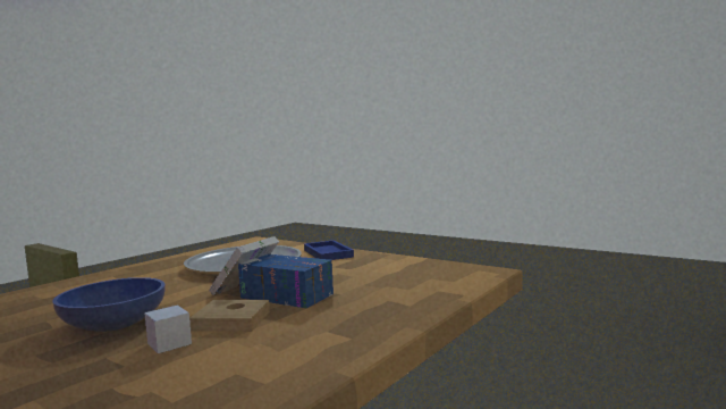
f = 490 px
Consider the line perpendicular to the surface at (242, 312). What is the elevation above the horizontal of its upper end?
85°
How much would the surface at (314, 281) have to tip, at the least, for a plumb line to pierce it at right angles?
90°
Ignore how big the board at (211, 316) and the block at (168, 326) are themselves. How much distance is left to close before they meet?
1.2 cm
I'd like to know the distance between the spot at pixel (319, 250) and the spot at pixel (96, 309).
41.2 cm
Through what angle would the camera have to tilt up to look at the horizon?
7°
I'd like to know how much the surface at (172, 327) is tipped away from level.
90°
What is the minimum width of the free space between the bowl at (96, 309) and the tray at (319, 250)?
27.1 cm
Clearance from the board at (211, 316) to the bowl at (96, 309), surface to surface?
4.5 cm
